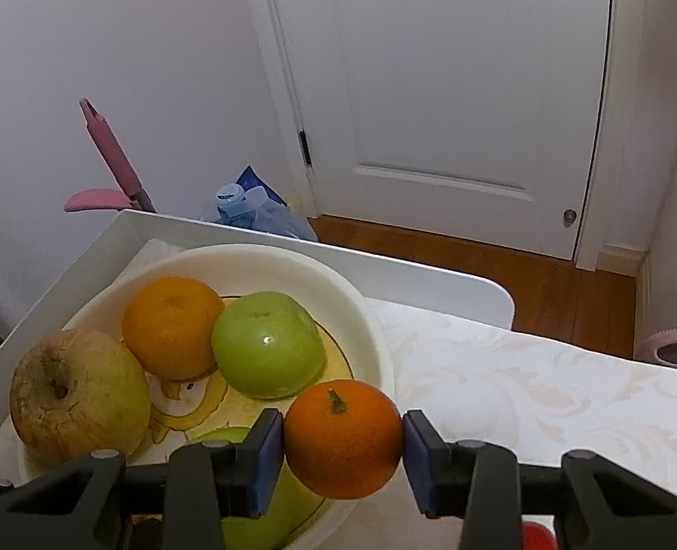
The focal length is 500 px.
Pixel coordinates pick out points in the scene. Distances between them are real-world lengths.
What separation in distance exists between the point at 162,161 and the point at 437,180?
0.696m

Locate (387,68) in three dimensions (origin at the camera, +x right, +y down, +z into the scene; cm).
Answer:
(11.5, -48.7, 111.6)

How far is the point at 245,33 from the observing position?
112.5cm

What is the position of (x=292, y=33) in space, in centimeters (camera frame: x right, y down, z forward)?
(-11.2, -59.5, 114.2)

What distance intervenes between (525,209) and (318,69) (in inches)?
24.95

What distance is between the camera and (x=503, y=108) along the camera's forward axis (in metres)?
1.064

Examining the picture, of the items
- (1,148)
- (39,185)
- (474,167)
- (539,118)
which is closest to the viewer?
(1,148)

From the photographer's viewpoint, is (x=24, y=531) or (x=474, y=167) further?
(x=474, y=167)

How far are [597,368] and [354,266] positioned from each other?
144 millimetres

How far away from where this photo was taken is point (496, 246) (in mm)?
1375

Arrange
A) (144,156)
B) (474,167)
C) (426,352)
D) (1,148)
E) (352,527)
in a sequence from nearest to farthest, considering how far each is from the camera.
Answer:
(352,527) → (426,352) → (1,148) → (144,156) → (474,167)

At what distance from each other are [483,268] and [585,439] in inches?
45.41

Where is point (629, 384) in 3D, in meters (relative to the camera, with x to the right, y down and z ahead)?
(0.153, 0.055, 0.228)

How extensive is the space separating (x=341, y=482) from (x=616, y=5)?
1.028 metres

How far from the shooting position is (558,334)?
115.3 cm

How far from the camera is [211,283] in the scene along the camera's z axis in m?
0.302

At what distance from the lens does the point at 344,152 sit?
1356 millimetres

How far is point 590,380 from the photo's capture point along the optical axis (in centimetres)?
23.4

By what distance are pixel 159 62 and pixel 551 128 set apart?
2.805 ft

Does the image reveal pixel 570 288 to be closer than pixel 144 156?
No

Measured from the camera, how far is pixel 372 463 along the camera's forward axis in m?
0.119

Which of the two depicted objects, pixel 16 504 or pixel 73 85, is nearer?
pixel 16 504

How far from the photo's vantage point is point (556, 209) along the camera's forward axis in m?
1.193
